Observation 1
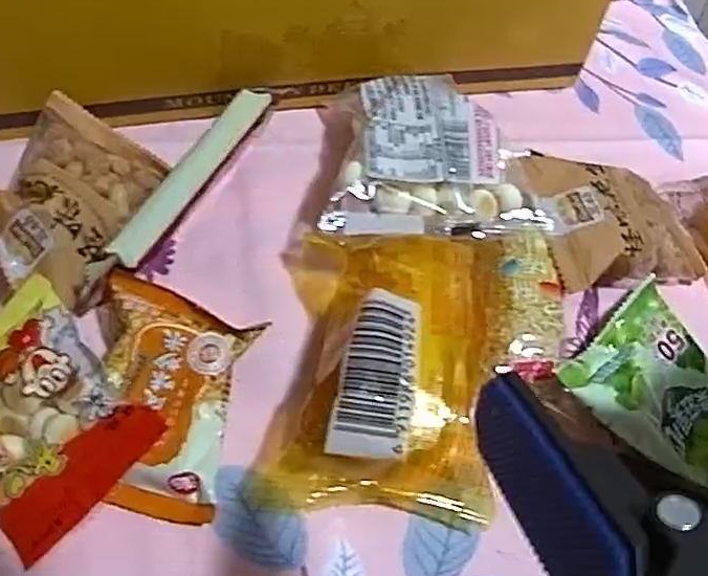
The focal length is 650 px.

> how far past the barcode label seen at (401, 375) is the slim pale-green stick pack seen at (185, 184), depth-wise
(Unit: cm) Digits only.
4.1
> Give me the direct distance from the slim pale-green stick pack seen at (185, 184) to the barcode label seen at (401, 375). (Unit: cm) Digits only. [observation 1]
11.1
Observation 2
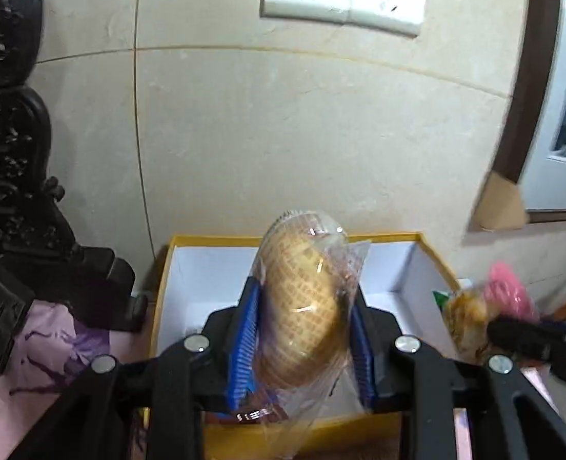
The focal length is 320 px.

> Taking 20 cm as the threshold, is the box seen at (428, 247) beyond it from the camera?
Yes
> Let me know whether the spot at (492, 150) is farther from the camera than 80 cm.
No
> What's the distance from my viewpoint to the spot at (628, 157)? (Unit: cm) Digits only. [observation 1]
32.6
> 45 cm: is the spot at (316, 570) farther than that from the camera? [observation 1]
No
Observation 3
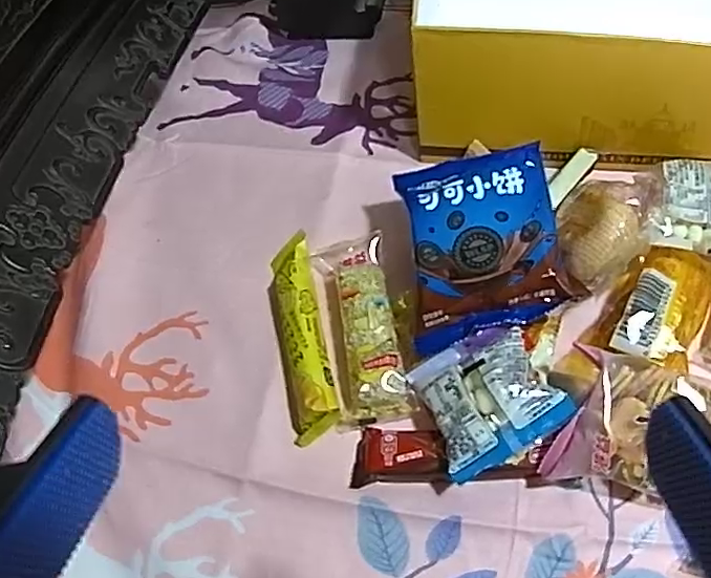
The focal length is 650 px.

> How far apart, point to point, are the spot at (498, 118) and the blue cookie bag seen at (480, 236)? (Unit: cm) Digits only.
10.9
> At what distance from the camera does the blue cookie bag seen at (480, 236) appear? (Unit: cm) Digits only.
36.1
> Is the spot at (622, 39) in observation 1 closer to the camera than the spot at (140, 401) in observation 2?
No
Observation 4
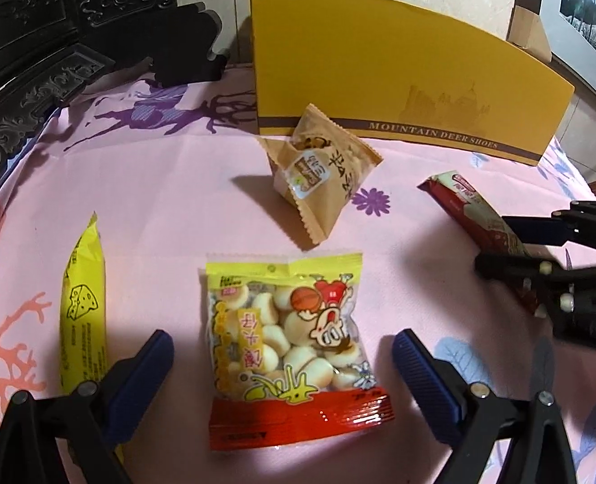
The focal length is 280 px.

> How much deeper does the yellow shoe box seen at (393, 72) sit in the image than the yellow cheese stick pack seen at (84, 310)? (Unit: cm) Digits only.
7.0
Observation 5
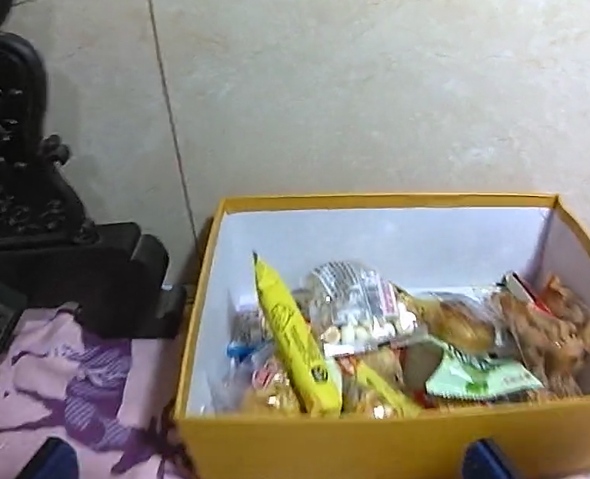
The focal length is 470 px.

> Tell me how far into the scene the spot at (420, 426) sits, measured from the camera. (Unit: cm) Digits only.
22.9
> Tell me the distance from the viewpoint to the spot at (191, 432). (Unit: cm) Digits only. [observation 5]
24.0
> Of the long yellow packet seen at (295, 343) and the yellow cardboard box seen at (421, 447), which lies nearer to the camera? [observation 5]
yellow cardboard box
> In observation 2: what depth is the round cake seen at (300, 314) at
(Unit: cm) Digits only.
11.1
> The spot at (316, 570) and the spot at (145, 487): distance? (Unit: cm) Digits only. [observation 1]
6.3
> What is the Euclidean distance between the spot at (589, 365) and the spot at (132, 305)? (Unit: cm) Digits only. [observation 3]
30.0
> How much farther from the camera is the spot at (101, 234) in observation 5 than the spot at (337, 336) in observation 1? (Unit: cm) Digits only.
17.6
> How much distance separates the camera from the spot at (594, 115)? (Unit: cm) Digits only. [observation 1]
34.0
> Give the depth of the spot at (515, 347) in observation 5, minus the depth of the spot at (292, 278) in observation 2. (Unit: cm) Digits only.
21.1
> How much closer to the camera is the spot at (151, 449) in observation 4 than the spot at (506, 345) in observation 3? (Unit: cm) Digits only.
25.9
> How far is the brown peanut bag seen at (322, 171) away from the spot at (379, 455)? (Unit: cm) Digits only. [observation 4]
13.5
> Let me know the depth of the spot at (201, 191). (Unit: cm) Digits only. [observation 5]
44.7
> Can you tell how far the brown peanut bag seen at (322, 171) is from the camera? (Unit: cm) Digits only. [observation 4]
13.9
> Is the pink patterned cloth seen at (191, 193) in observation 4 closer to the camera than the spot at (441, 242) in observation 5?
Yes
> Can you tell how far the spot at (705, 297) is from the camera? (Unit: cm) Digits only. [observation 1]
28.4
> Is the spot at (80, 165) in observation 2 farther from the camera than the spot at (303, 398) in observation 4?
Yes
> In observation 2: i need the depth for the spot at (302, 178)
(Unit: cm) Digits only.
36.7
